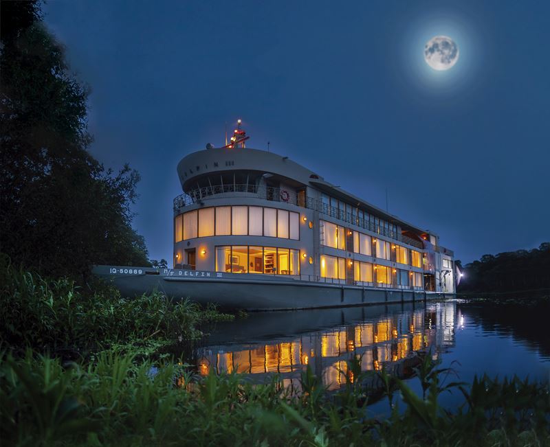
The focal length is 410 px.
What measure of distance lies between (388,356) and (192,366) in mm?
4126

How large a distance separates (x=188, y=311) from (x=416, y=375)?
24.5 feet

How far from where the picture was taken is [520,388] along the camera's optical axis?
3.89m

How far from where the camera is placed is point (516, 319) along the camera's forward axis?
1781 cm

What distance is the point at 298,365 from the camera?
7516mm

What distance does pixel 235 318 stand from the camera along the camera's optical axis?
19469 mm

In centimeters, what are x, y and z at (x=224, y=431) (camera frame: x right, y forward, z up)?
(-39, 315, -160)

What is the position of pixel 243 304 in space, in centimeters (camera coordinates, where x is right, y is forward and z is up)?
(-171, 2255, -445)

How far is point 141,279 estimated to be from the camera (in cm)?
1784

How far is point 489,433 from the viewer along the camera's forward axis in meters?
3.45

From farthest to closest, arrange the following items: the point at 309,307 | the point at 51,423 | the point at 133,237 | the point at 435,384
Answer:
the point at 133,237
the point at 309,307
the point at 435,384
the point at 51,423

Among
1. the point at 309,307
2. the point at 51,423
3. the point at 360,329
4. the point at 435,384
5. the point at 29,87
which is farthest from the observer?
the point at 309,307

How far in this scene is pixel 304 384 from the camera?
14.0ft

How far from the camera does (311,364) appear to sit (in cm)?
774

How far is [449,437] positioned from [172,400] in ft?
7.24

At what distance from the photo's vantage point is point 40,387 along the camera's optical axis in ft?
9.18

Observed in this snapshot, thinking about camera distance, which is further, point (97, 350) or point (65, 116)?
point (65, 116)

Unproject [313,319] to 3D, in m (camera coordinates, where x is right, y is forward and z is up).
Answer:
(1.72, 18.53, -4.34)

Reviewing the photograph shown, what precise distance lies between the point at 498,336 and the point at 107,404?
12.0 m

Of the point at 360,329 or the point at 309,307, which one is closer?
the point at 360,329

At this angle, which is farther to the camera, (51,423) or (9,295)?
(9,295)

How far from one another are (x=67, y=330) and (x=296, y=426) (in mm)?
6683

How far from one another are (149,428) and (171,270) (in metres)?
16.7
